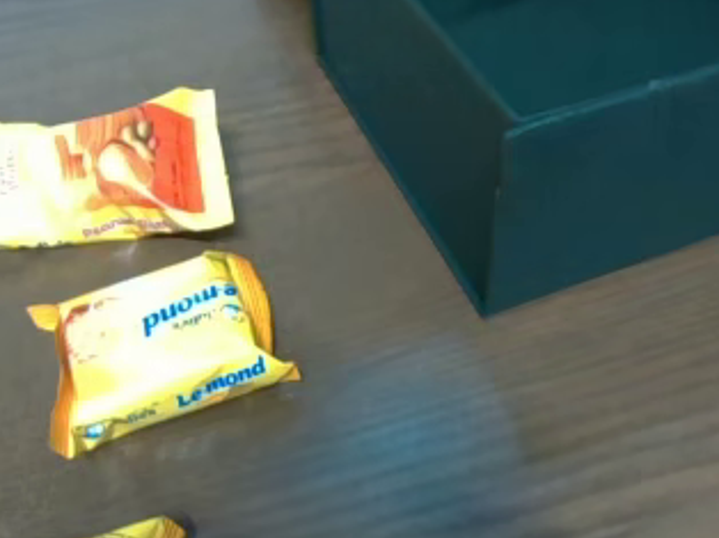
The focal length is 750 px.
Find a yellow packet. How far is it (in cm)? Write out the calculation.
Position in the image: (111, 177)
Edge pixels: (64, 124), (75, 240)
Apparent size = sqrt((75 - 64)^2 + (240 - 124)^2) = 117 px
Actual size: about 4.5 cm
Depth = focal length * actual size / apparent size = 750 * 4.5 / 117 = 28.8 cm
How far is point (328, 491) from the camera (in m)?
0.227
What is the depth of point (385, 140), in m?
0.300
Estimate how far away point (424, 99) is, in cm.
24.7
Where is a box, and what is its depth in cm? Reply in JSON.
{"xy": [610, 106], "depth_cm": 20.3}
